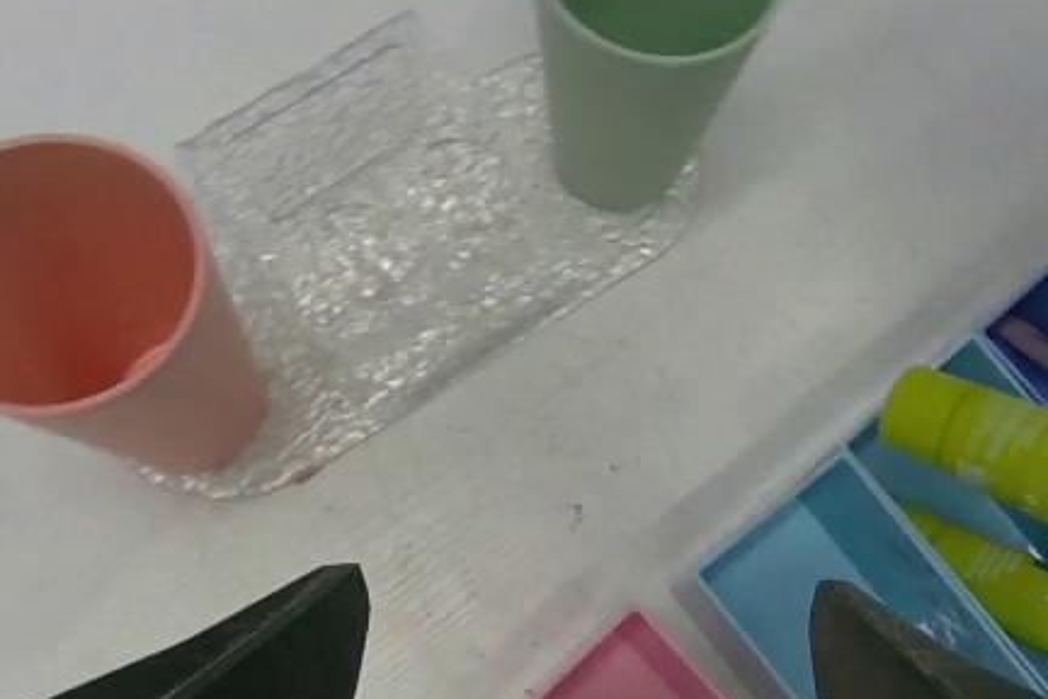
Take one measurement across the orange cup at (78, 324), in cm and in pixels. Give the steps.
Physical size ≈ 8.5 cm
Opposite edges: (43, 426), (137, 156)
Apparent size = √((137 − 43)² + (426 − 156)²) = 286 px
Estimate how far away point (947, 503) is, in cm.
39.7
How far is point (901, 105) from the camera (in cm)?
47.1
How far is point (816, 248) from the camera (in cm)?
44.9
